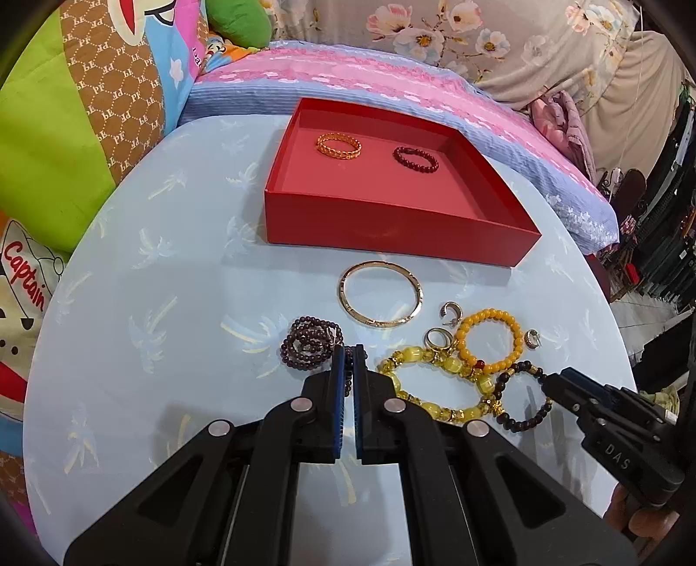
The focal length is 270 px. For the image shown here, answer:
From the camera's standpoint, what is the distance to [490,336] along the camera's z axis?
189mm

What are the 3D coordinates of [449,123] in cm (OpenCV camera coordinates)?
(19.5, -30.6, 42.3)

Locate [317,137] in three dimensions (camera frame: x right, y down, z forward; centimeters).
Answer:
(-4.1, -19.4, 31.9)

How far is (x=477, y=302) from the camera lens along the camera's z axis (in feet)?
0.67

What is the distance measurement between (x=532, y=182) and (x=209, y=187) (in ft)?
2.09

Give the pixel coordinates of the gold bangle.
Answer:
(379, 294)

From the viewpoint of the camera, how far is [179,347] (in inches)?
5.51

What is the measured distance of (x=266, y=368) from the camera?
146mm

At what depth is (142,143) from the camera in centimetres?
24.2

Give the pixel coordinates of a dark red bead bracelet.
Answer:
(415, 160)

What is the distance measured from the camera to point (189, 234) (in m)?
0.19

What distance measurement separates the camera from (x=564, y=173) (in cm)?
51.2

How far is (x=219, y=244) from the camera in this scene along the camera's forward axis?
191 mm

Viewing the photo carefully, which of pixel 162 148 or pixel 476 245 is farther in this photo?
pixel 162 148

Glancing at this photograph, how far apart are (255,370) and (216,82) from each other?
20.22 inches

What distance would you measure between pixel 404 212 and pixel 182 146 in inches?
11.97

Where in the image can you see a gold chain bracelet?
(339, 147)

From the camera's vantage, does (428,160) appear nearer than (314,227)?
No

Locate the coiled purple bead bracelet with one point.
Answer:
(311, 343)

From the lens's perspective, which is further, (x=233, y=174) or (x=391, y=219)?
(x=233, y=174)

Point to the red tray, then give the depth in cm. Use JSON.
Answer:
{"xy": [391, 237], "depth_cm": 19.9}

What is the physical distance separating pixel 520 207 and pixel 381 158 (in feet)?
0.59
